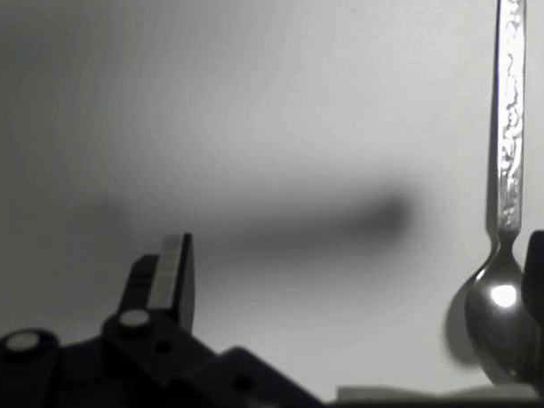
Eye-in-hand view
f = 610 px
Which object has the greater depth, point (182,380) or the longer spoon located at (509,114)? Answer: The longer spoon located at (509,114).
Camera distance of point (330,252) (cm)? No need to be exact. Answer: 21 centimetres.
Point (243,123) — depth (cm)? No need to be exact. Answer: 19 centimetres.
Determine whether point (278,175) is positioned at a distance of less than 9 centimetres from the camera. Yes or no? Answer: No.
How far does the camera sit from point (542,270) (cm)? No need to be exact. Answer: 16 centimetres.
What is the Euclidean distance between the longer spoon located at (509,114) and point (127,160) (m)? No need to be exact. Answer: 0.12 metres.
